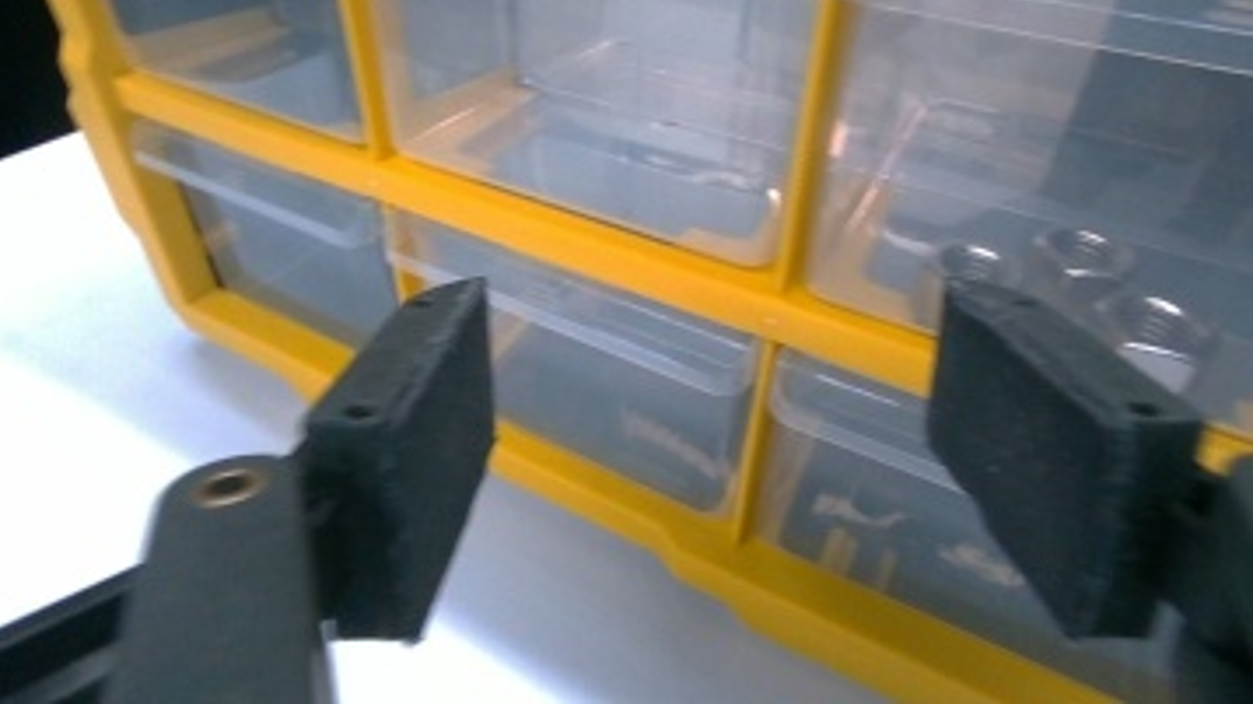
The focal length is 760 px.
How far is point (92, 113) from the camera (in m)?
0.26
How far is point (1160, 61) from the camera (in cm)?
11.8
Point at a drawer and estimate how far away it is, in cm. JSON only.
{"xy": [278, 208], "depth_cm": 24.1}
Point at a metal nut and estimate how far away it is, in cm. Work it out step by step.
Location: (1163, 341)
Endpoints: (1104, 301), (1203, 367)
Size in pixels = sqrt((1203 - 1104)**2 + (367 - 301)**2) = 119 px
Real size ~ 2.1 cm
Distance from the camera = focal length * real size / size in pixels = 760 * 2.1 / 119 = 13.4 cm
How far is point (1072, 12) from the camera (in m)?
0.12
